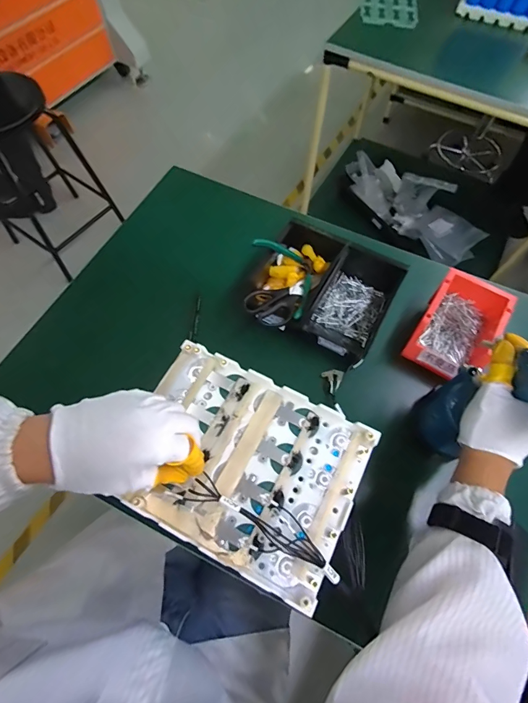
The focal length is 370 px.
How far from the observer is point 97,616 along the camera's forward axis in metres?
0.418

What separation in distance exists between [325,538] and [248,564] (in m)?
0.076

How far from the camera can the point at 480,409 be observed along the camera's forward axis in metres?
0.368

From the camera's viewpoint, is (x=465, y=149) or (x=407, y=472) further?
(x=465, y=149)

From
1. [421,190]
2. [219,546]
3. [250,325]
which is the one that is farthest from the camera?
[421,190]

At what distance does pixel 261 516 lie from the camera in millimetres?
349

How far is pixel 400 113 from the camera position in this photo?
216.9 centimetres

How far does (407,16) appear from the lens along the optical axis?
1119 mm

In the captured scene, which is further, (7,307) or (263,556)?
(7,307)

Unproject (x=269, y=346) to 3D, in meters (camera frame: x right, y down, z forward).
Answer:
(0.010, -0.009, 0.604)

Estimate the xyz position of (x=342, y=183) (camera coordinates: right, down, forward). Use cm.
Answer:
(36.0, -77.3, 168.2)

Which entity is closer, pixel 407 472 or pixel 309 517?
pixel 309 517

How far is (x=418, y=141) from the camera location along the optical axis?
2.151 meters

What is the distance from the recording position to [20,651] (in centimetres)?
31.7

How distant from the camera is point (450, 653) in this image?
0.272 metres

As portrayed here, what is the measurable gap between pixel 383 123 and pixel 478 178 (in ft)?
2.321

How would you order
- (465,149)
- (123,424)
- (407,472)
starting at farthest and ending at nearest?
(465,149)
(407,472)
(123,424)

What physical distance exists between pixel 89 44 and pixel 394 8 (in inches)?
72.06

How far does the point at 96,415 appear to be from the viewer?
12.16 inches

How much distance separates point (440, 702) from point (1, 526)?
164.4cm

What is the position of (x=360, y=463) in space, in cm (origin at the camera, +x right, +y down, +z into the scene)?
(9.9, 11.5, 37.5)

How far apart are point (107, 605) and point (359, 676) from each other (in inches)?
12.00

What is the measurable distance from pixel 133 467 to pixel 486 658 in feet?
0.995
